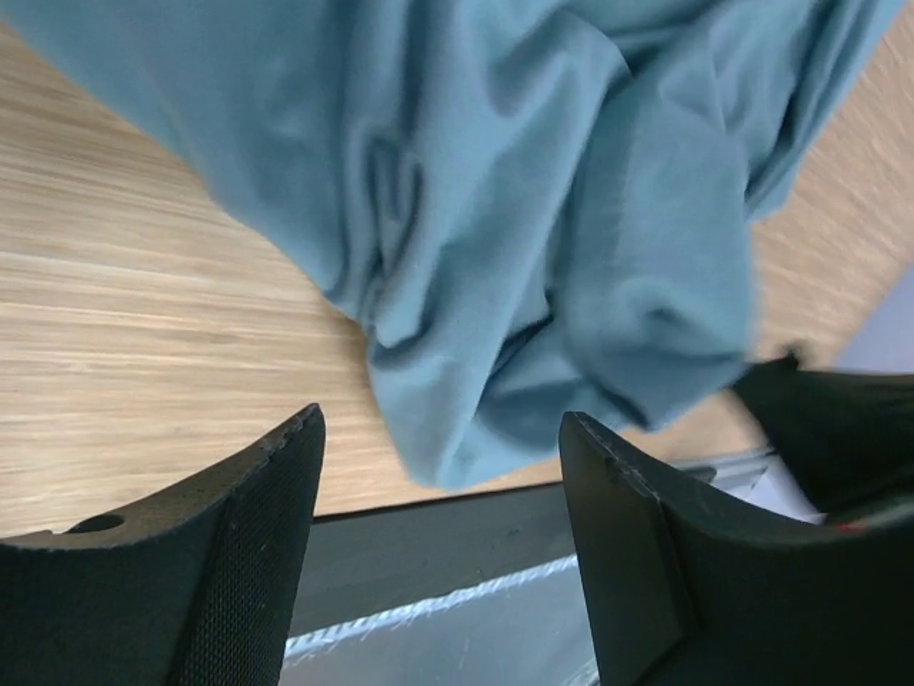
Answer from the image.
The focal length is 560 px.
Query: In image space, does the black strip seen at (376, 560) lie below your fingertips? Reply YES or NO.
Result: YES.
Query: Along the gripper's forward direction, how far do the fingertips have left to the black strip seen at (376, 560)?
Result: Around 4.7 centimetres forward.
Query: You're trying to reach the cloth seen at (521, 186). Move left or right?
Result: My answer: right.
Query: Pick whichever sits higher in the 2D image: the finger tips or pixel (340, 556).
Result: In the 2D image, the finger tips appear higher than pixel (340, 556).
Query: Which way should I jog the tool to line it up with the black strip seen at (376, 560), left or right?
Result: left
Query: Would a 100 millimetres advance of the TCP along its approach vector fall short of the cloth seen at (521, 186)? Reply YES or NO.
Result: NO.
